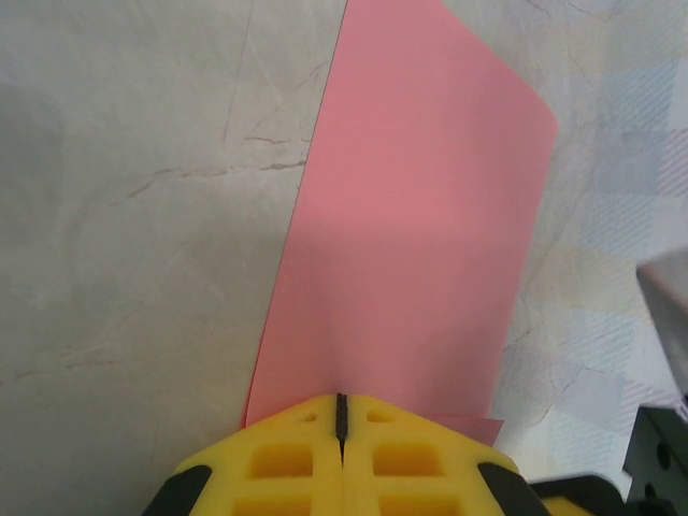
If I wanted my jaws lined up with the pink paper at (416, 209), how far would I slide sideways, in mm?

Right 19 mm.

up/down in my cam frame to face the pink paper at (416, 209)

Up.

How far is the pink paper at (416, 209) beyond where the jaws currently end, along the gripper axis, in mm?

Roughly 30 mm.

